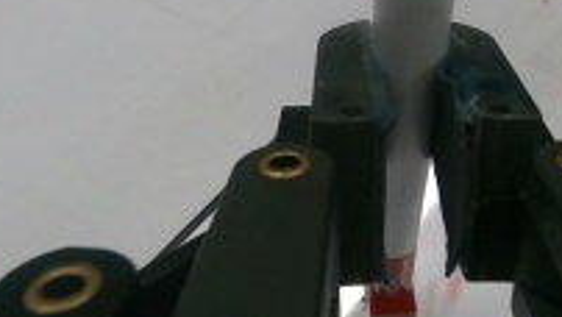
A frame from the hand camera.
(1) So how far is the point at (45, 165) from the marker at (413, 73)?
A) 17 cm
B) 8 cm
Solution: A
(2) Estimate how far from the lens the marker at (413, 73) is.
A) 10 cm
B) 4 cm
C) 6 cm
Solution: A
(3) Which is farther away in this picture, the point at (301, 212) or the point at (299, 82)?
A) the point at (299, 82)
B) the point at (301, 212)
Solution: A
(4) does the point at (45, 165) exceed 40 cm in distance from the camera
A) Yes
B) No
Solution: B
(5) How far off is the point at (429, 93) from whoever took this picture?
A) 2 cm
B) 10 cm
C) 3 cm
D) 5 cm
Solution: B
